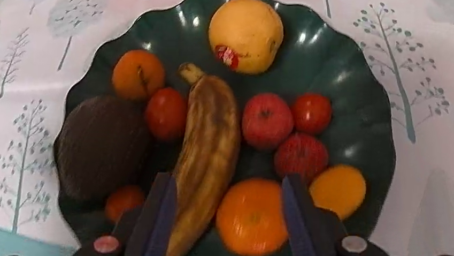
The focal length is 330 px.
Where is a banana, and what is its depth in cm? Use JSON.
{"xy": [205, 168], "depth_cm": 18.5}
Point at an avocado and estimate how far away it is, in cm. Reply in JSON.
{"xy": [104, 140], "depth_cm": 18.9}
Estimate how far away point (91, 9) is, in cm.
32.5
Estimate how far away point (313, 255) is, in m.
0.077
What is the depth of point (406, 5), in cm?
26.5
